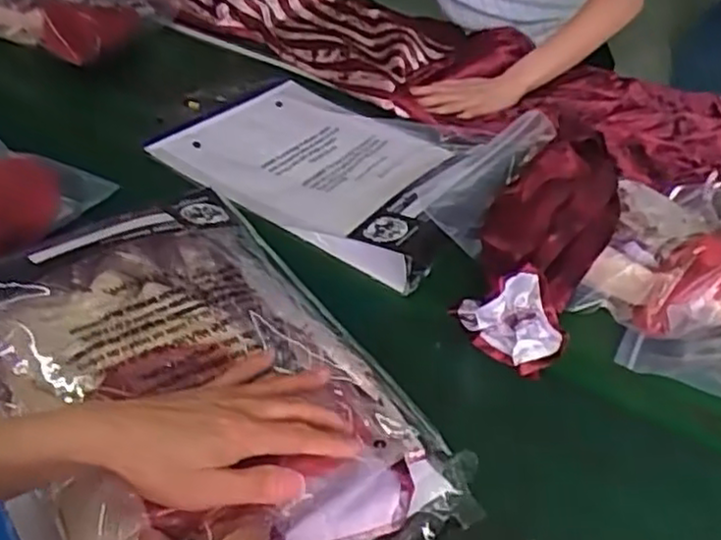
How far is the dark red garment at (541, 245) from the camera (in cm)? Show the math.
Opposite edges: (590, 128), (491, 358)
Actual size ≈ 27.4 cm
Size in the image = √((590 - 491)² + (358 - 128)²) = 250 px
Focal length ≈ 730 px
Depth = focal length · actual size / size in the image = 730 · 27.4 / 250 = 80.0 cm
